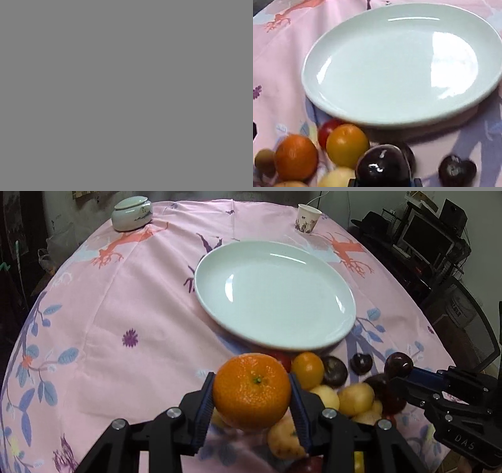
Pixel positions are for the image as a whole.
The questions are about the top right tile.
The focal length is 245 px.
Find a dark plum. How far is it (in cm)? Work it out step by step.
Location: (383, 178)
Opposite edges: (359, 186), (410, 170)
Size in the image = √((410 - 359)² + (186 - 170)²) = 53 px
Actual size ≈ 2.6 cm
Distance from the camera = focal length · actual size / size in the image = 245 · 2.6 / 53 = 12.0 cm
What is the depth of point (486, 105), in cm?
25.0
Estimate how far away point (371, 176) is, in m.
0.111
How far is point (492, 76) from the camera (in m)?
0.237
